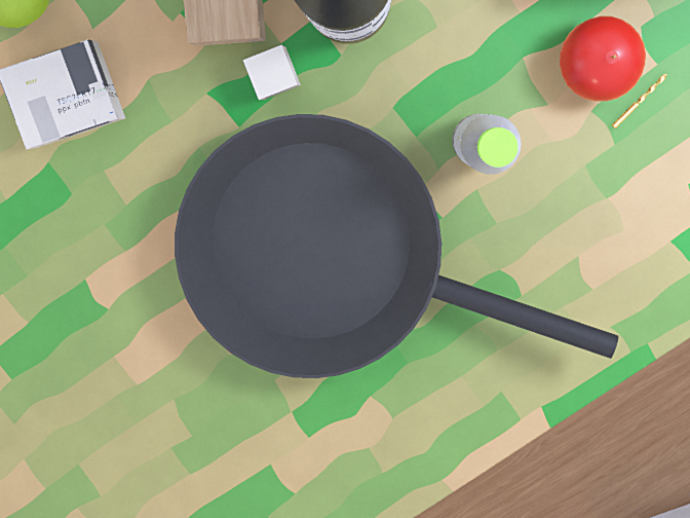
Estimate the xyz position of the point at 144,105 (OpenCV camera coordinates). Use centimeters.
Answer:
(-18.5, -14.2, 83.5)

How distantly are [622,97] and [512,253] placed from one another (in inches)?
6.86

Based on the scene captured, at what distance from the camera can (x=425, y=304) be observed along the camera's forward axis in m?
0.811

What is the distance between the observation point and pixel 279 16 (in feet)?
2.679

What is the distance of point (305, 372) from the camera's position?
32.62 inches

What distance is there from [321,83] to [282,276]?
0.602 ft

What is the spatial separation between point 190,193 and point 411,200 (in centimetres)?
19.9

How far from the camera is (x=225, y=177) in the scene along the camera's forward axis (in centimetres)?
82.8

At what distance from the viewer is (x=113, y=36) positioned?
825 mm

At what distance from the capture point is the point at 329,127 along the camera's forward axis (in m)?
0.800

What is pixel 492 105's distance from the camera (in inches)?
32.39

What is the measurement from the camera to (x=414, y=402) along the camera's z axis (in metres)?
0.874

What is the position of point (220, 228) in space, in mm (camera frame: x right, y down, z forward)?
(-117, -28, 848)

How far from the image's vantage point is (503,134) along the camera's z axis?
2.251ft

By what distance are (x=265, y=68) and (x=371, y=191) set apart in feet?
0.486

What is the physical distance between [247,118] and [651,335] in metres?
0.434

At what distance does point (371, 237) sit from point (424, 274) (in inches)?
2.50

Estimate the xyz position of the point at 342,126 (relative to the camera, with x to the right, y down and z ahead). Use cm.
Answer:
(-0.2, -11.6, 79.3)
